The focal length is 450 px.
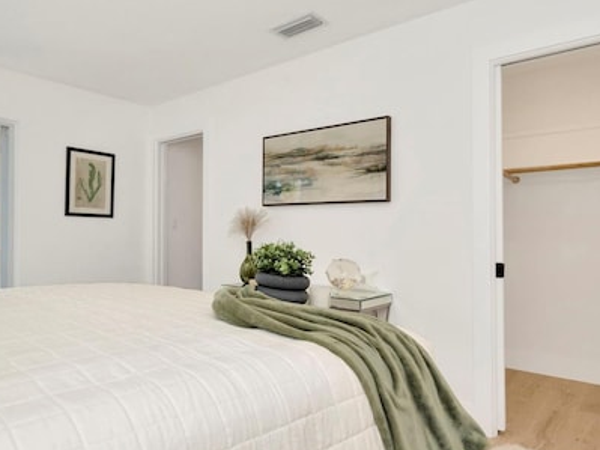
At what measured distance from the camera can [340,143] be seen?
3247 millimetres

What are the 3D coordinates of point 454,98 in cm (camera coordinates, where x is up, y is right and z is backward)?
(76, 92, -277)

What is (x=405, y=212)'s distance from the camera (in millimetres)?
2930

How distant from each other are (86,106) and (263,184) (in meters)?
2.03

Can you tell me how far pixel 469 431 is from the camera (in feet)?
4.40

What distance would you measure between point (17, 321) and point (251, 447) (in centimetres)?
98

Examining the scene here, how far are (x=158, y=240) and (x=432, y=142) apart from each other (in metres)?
3.03

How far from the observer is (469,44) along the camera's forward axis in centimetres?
274

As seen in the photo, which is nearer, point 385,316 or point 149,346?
point 149,346

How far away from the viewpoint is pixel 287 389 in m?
1.00

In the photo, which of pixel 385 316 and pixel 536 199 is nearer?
pixel 385 316

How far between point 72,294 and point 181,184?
3.12 m

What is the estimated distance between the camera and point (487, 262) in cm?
260

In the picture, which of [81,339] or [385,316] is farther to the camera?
[385,316]

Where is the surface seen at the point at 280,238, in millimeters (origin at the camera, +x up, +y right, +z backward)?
(-110, -165, -3596)

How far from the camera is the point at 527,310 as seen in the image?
3.83 metres

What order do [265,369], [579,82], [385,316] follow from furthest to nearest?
[579,82] → [385,316] → [265,369]

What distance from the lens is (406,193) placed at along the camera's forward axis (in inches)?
115

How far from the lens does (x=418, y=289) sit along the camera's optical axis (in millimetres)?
2839

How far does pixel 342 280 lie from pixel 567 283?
196 cm

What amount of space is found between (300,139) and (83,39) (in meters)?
1.73

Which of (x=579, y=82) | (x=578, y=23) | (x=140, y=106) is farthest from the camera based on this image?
(x=140, y=106)

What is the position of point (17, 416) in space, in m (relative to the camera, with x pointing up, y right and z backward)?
(-0.31, -0.46, -0.69)
